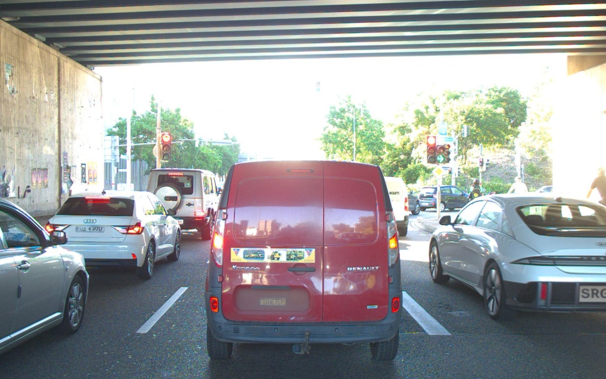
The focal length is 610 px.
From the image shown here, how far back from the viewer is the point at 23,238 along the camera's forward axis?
19.6 feet

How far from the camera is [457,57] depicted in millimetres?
18573

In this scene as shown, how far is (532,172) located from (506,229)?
208 ft

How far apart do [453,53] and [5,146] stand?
12.6m

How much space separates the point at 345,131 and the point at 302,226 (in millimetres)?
70674

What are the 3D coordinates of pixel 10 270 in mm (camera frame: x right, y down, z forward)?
(-2300, 611, 4795)

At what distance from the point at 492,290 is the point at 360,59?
40.0ft

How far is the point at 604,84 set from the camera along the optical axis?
660 inches

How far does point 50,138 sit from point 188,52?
4.91 meters

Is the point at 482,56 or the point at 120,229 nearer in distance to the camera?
the point at 120,229

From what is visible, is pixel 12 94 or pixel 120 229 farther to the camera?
pixel 12 94

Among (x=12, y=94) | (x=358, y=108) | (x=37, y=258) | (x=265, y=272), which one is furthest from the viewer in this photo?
(x=358, y=108)

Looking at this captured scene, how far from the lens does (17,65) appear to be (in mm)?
13855

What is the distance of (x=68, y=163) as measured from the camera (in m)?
16.9

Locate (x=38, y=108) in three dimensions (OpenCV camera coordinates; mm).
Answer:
(-6500, -1886, 14987)

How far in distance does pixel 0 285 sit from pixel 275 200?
2.17 meters

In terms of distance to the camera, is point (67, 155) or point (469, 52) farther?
point (469, 52)

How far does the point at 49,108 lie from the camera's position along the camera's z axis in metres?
15.7

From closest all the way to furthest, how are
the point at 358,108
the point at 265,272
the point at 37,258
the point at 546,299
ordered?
the point at 265,272
the point at 37,258
the point at 546,299
the point at 358,108

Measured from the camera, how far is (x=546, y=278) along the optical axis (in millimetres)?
6348

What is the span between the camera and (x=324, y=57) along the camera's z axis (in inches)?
739

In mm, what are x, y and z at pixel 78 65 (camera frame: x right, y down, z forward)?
(-6562, -3448, 17815)

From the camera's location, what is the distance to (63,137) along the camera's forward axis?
16.6 m
